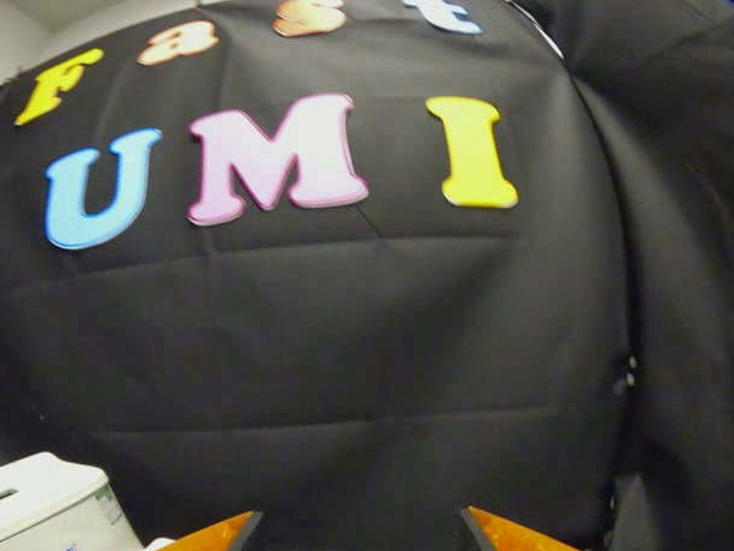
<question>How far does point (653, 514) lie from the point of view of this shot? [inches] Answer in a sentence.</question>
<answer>The range from the camera to point (653, 514) is 21 inches.</answer>
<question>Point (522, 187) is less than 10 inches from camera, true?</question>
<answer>no</answer>
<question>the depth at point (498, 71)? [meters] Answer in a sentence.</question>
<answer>Seen from the camera, point (498, 71) lies at a depth of 0.89 meters.</answer>
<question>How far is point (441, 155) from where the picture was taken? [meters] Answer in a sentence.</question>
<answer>Looking through the camera, point (441, 155) is about 0.82 meters away.</answer>
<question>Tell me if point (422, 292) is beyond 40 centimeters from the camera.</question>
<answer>yes</answer>
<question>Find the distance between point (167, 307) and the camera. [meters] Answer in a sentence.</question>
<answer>From the viewpoint of this photo, point (167, 307) is 0.76 meters away.</answer>
